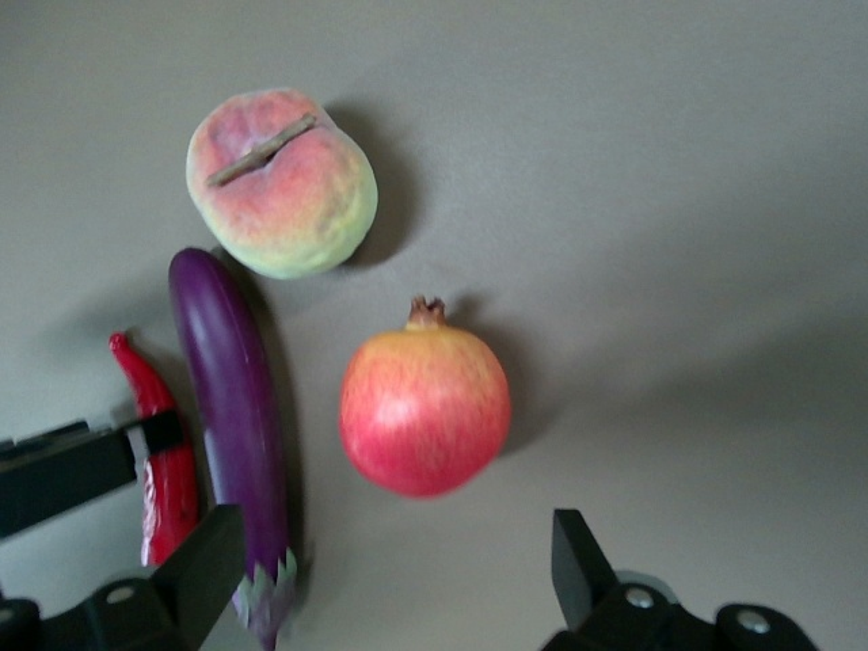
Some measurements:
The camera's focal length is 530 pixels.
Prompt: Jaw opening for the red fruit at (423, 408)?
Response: 7.6 cm

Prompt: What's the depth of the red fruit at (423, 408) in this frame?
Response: 20.4 cm

